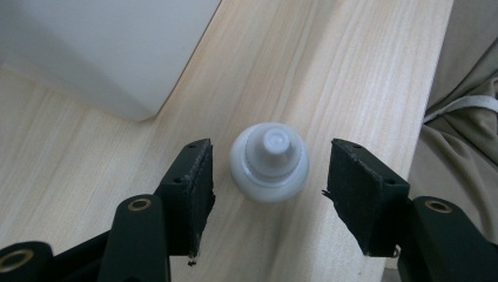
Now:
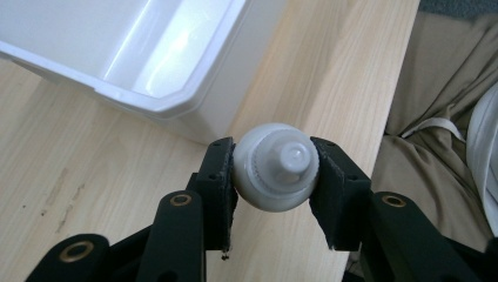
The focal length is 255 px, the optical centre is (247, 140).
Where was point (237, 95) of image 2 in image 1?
[184, 34]
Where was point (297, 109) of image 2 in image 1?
[286, 66]
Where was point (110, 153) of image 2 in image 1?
out of view
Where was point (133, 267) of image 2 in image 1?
on the gripper
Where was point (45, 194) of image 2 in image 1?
out of view
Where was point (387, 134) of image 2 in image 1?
hidden
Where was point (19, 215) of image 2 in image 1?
out of view
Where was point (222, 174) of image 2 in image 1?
on the gripper
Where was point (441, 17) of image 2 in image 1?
out of view
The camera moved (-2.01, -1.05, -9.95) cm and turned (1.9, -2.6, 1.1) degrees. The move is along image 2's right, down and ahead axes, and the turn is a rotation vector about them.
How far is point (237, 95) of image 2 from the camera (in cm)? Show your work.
Match in image 1: (184, 34)
Lens distortion: small
Without the rotation = (184, 34) rotated by (-1.9, 2.6, -1.1) degrees = (195, 46)
Disparity in y = 46 - 95 = -49 px
Pixels from centre = 46 - 140 = -94 px
Depth = (focal length * move down - pixels from centre * move ahead) / disparity = (255 * (-1.05) - (-94) * (-9.95)) / (-49) = (-267.75 - 935.3) / (-49) = -1203.05 / (-49) = 24.6 cm
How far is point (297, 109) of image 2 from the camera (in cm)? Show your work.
Match in image 1: (286, 66)
Lens distortion: small
Without the rotation = (286, 66) rotated by (-1.9, 2.6, -1.1) degrees = (296, 74)
Disparity in y = 74 - 109 = -35 px
Pixels from centre = 74 - 140 = -66 px
Depth = (focal length * move down - pixels from centre * move ahead) / disparity = (255 * (-1.05) - (-66) * (-9.95)) / (-35) = (-267.75 - 656.7) / (-35) = -924.45 / (-35) = 26.4 cm
